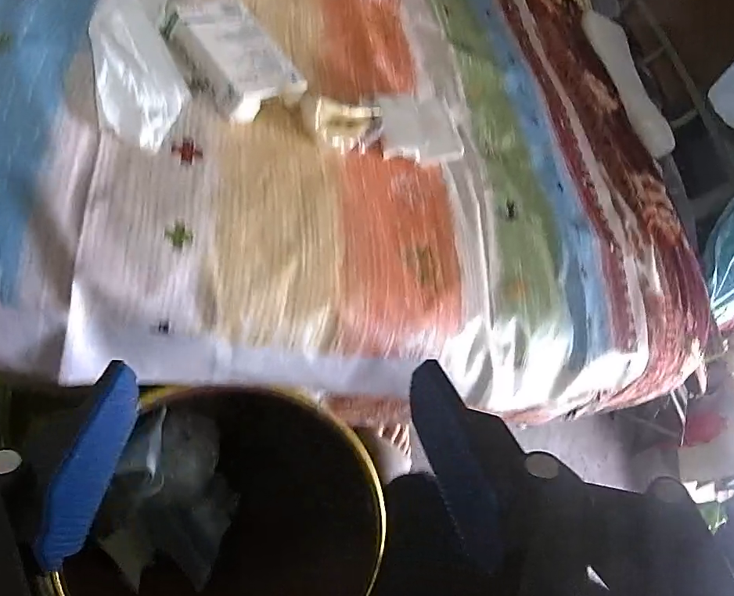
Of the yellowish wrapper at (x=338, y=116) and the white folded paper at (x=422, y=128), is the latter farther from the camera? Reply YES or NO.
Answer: YES.
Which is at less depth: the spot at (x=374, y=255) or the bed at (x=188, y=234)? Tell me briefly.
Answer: The bed at (x=188, y=234) is nearer.
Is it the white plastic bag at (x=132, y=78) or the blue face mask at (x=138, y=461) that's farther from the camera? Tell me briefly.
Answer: The blue face mask is more distant.
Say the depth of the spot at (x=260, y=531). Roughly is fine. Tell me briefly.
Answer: Approximately 46 cm.
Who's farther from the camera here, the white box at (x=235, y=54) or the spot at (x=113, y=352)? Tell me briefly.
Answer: The white box at (x=235, y=54) is further away.
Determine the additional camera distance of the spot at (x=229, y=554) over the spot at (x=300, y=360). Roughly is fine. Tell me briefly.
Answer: 13 cm, approximately.
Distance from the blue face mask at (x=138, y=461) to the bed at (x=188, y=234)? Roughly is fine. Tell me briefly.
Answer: My estimate is 18 cm.
